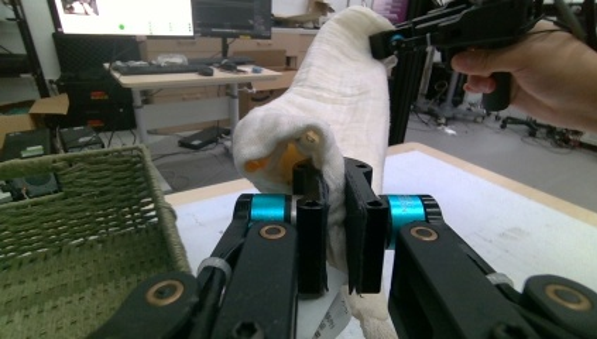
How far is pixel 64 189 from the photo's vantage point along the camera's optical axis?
13.51 inches

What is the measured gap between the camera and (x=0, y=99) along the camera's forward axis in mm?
2360

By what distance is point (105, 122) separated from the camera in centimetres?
249.4

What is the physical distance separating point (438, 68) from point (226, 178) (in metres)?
2.929

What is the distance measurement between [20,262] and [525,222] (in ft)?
2.251

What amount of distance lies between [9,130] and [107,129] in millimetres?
646

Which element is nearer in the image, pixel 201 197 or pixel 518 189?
pixel 201 197

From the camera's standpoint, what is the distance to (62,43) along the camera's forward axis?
7.827 ft

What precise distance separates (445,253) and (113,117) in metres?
2.899

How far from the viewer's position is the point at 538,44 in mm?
247

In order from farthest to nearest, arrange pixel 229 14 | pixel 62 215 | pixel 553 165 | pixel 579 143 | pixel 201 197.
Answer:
pixel 579 143 → pixel 553 165 → pixel 229 14 → pixel 201 197 → pixel 62 215

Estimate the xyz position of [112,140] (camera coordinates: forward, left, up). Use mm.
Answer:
(2374, 1450, 225)

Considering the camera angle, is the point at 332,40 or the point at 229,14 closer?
the point at 332,40

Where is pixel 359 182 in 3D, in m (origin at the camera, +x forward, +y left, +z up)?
(0.091, -0.018, -0.004)

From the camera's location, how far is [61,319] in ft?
0.931

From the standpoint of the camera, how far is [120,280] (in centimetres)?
32.9

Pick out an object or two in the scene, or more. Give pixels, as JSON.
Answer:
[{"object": "cloth", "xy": [339, 106]}]

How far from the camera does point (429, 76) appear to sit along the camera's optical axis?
3.638 m
